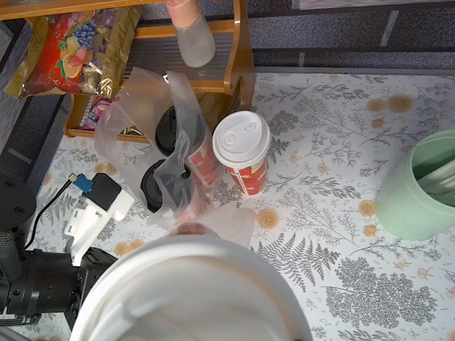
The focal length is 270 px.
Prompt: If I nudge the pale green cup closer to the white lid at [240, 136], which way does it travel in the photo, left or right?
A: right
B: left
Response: B

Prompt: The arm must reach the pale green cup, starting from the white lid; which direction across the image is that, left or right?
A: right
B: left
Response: A

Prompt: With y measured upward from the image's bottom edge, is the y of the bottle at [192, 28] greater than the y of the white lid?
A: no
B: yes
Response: B

